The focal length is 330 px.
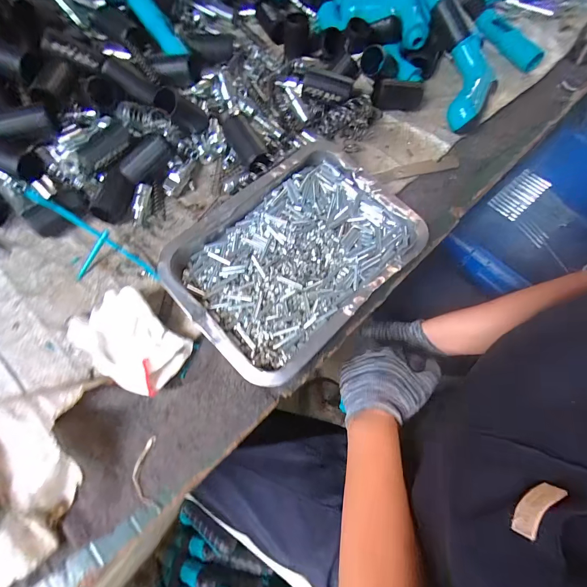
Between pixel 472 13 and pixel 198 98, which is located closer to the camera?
pixel 198 98

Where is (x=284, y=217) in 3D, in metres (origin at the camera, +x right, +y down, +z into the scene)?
(-0.011, -0.087, 0.381)

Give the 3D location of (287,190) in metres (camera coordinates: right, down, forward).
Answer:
(-0.007, -0.120, 0.384)

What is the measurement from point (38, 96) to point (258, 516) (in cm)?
54.5

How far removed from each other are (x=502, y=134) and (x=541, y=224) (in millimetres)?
408

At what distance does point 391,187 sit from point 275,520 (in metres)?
0.427

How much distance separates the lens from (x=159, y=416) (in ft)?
1.022

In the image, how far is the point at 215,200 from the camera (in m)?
0.398

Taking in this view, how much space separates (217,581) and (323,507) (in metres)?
0.274

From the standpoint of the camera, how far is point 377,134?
0.449 metres

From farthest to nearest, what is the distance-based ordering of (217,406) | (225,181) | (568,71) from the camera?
(568,71) > (225,181) > (217,406)

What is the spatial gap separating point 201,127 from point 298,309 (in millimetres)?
261

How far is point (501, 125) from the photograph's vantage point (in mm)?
457

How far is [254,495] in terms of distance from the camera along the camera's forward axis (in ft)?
1.293

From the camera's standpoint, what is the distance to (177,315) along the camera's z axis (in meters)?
0.347

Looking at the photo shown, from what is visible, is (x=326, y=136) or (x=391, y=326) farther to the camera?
(x=391, y=326)

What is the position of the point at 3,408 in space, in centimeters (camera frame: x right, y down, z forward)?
(-24.7, 9.8, 28.1)

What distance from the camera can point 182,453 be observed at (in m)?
0.303

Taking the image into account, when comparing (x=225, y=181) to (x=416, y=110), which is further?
(x=416, y=110)

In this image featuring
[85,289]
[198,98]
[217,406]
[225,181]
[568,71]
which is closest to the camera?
[217,406]

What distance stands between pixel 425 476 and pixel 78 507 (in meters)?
0.298

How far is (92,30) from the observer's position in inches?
17.90

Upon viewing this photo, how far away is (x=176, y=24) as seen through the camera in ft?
1.666
